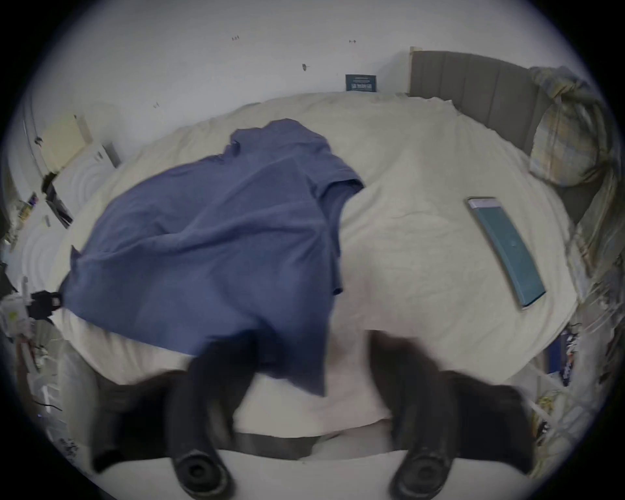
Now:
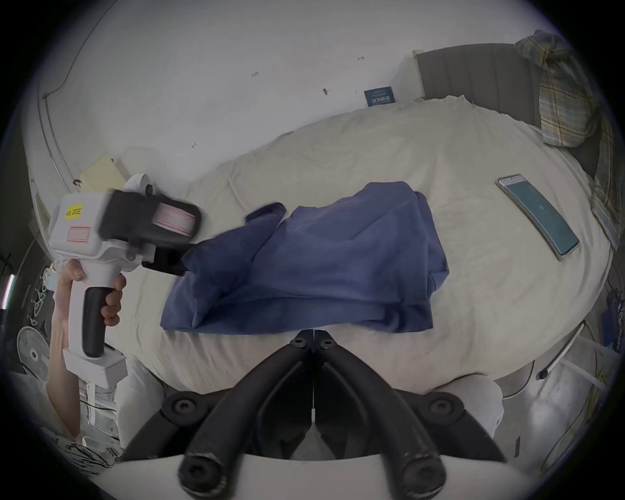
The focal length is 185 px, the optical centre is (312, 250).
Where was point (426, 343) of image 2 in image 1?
[329, 395]
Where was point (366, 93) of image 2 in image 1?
[348, 77]
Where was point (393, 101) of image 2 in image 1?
[374, 90]
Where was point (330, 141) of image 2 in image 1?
[289, 118]
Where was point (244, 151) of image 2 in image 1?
[206, 117]
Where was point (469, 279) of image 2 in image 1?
[402, 325]
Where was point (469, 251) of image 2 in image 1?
[411, 287]
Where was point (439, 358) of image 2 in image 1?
[345, 412]
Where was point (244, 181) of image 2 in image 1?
[188, 152]
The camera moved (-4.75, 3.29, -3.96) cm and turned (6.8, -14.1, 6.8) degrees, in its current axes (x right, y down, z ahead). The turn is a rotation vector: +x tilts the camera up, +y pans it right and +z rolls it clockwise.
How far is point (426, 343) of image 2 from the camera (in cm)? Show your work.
In image 1: (329, 395)
Lens distortion: too large to triangulate
Depth by eye ~ 12.6 cm
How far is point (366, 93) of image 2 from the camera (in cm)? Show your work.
In image 1: (348, 77)
Lens distortion: too large to triangulate
Depth by eye ~ 80.6 cm
